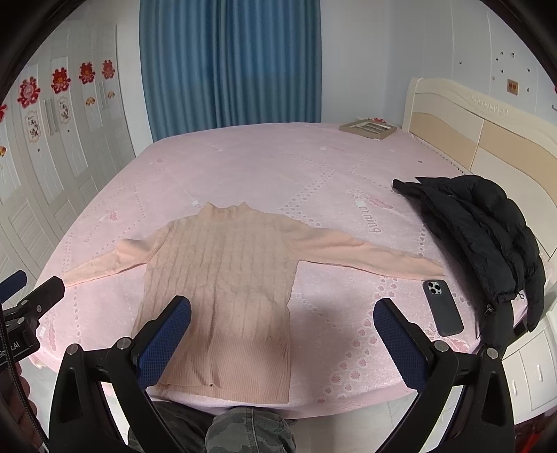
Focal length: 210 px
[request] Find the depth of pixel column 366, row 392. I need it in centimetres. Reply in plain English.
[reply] The range from the camera to pixel column 366, row 392 is 25.9 cm.
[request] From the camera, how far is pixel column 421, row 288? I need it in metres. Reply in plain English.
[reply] Pixel column 421, row 288 is at a depth of 0.405 m.
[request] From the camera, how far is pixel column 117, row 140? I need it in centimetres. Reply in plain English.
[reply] The range from the camera to pixel column 117, row 140 is 169.8 cm.
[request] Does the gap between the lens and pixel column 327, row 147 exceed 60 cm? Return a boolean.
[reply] true
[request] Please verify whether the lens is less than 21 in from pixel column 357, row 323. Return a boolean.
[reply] true
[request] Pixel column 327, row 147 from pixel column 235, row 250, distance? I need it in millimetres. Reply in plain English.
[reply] The real-world distance between pixel column 327, row 147 and pixel column 235, row 250 is approximately 864 mm.
